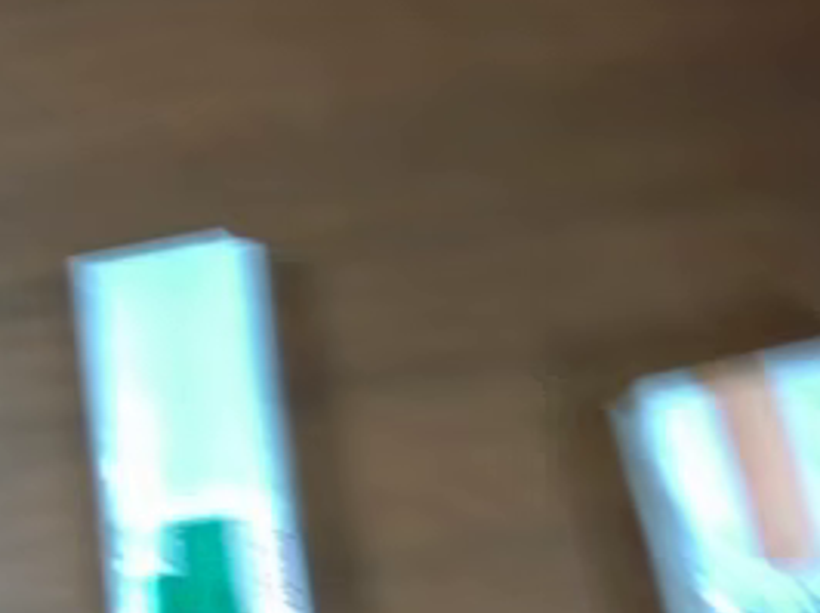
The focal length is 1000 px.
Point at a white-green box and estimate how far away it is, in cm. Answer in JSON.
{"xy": [171, 297], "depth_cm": 30.6}
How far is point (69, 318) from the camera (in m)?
0.334
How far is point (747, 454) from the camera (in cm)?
26.6
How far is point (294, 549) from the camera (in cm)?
31.2
